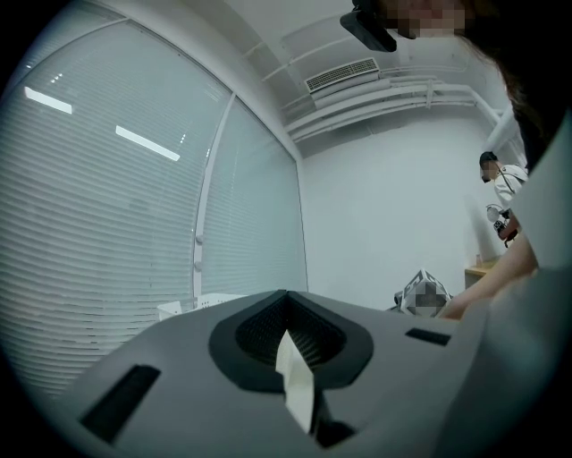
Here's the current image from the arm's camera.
> Of the two, the point at (383, 283) and the point at (349, 172), which one is farther back?
Options: the point at (383, 283) | the point at (349, 172)
the point at (349, 172)
> Depth check: is the point at (315, 190) in front of the point at (367, 212) from the camera's point of view?
Options: Yes | No
No
> How far into the scene is the point at (234, 190), counting from the camera?
Options: 0.72 metres | 1.35 metres
0.72 metres
> The point at (349, 172) and the point at (383, 283): distance?
Options: 2.40 metres | 0.38 metres | 0.71 metres | 1.30 metres
1.30 metres
> Compute the depth of the point at (241, 165) in camera coordinates.
Options: 0.38 metres | 0.80 metres
0.80 metres
> Find the distance between the point at (263, 211) and the camera.
Options: 0.37 metres | 0.58 metres | 1.43 metres | 0.91 metres
0.91 metres
